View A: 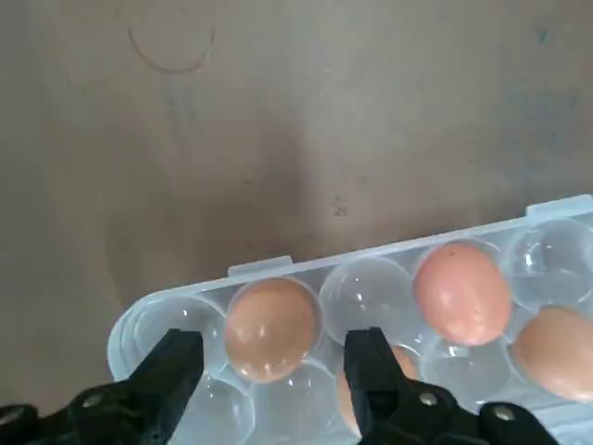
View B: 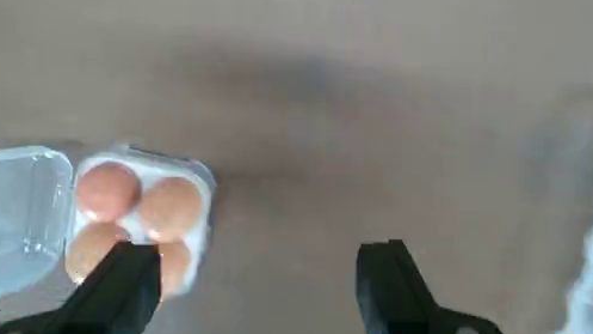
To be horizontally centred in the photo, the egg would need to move right.
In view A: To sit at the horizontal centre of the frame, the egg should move left.
